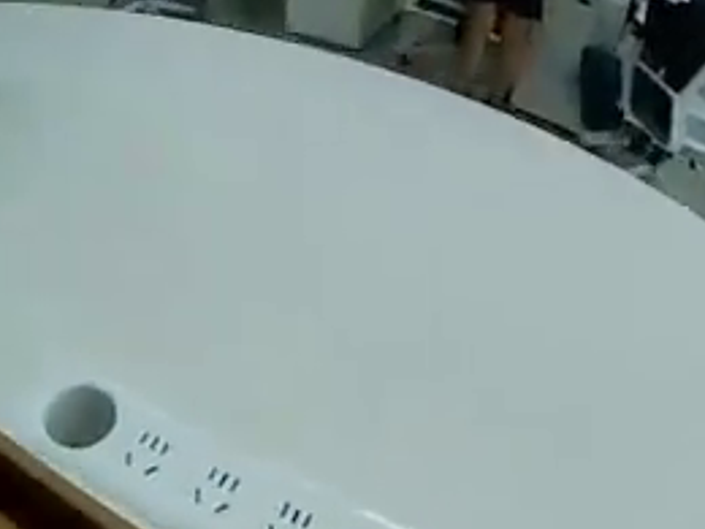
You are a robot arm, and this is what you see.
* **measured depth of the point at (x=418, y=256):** 454 millimetres
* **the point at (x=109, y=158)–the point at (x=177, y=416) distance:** 279 millimetres
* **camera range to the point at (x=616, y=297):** 489 millimetres
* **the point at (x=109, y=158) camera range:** 475 millimetres
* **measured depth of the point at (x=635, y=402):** 398 millimetres
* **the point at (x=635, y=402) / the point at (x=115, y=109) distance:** 548 millimetres
